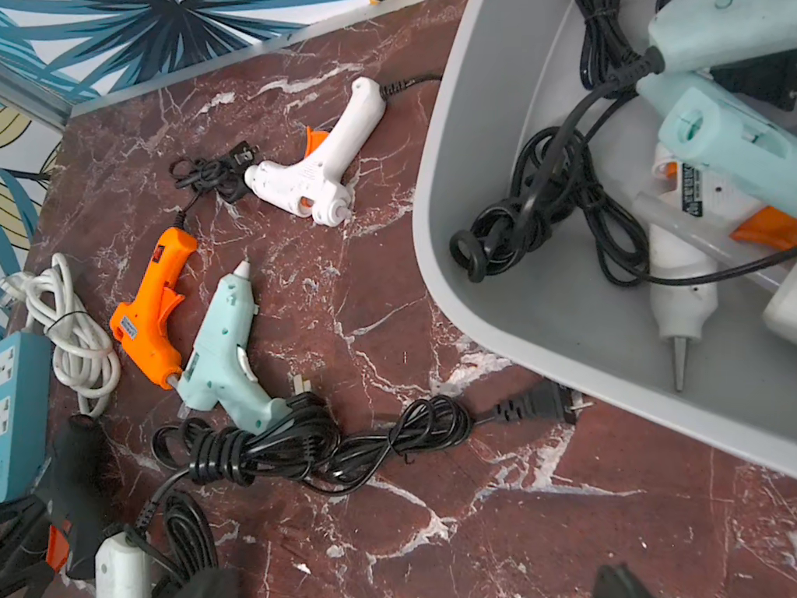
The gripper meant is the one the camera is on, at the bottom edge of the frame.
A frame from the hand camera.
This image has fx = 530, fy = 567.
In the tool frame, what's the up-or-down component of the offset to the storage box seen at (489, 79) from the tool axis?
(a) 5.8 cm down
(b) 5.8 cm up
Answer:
b
